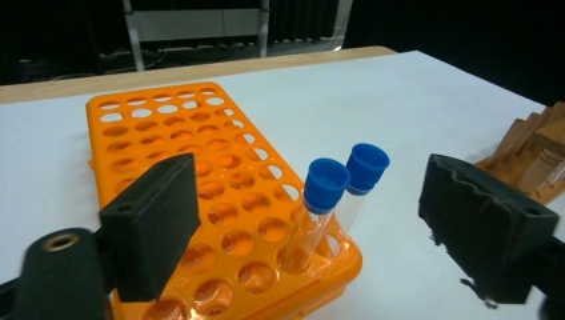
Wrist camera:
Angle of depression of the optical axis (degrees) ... 39°
